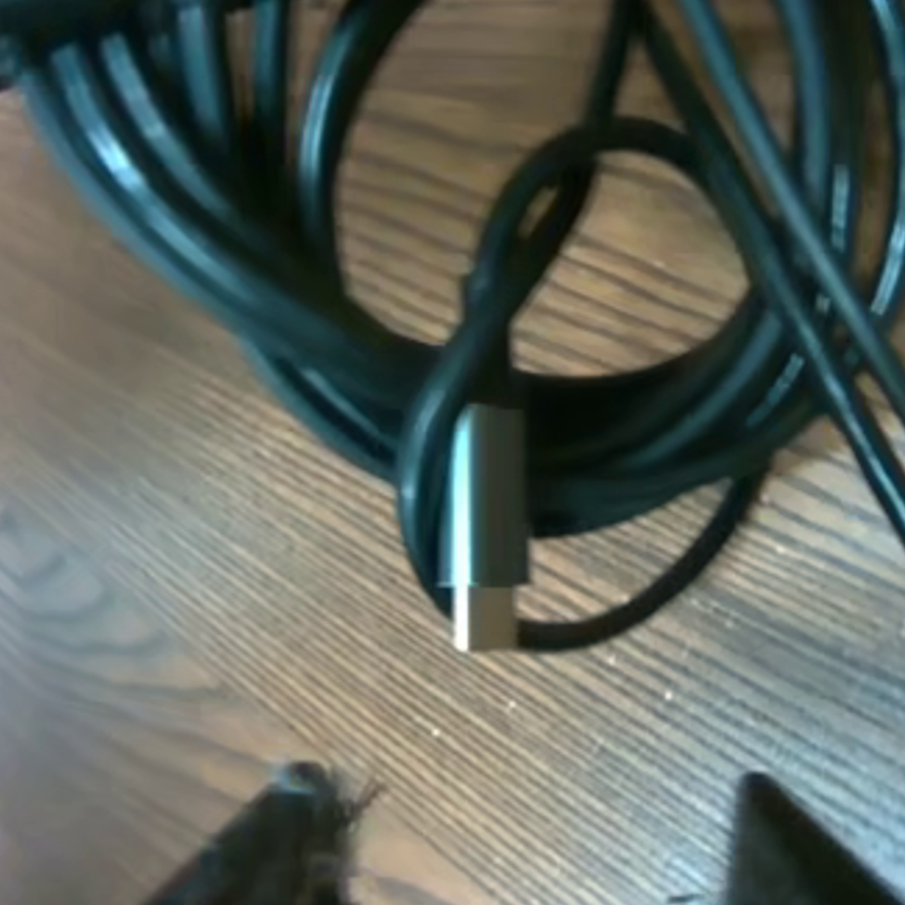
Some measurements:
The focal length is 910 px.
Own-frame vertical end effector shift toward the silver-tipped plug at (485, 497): Up.
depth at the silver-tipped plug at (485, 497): 10.5 centimetres.
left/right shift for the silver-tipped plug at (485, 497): Left by 0.7 centimetres.
